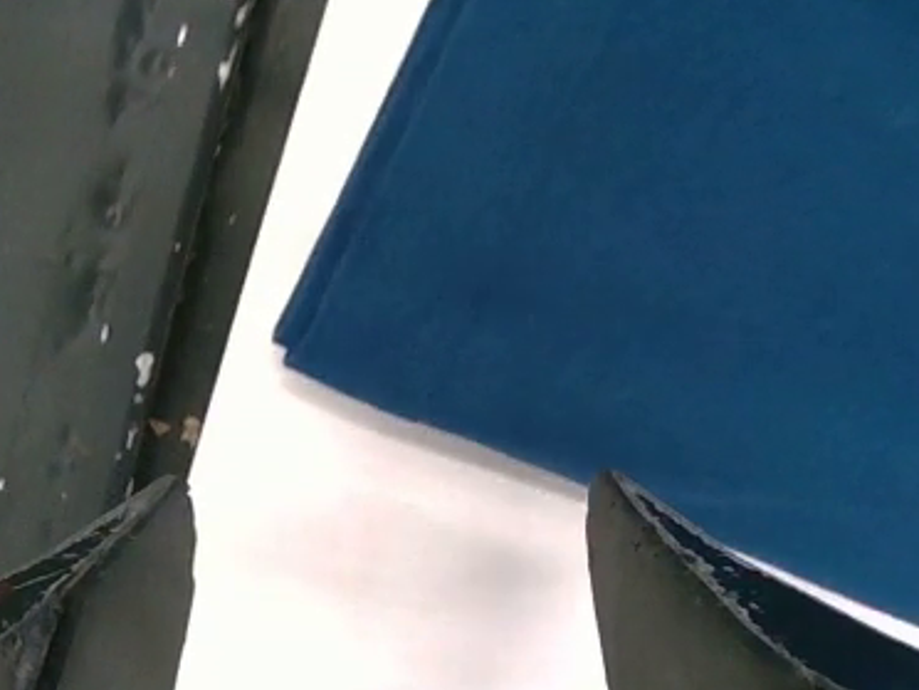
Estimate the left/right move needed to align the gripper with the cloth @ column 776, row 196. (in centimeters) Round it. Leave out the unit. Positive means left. -7
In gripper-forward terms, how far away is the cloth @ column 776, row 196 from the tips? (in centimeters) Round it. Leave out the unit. 6
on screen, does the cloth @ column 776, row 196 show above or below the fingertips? above
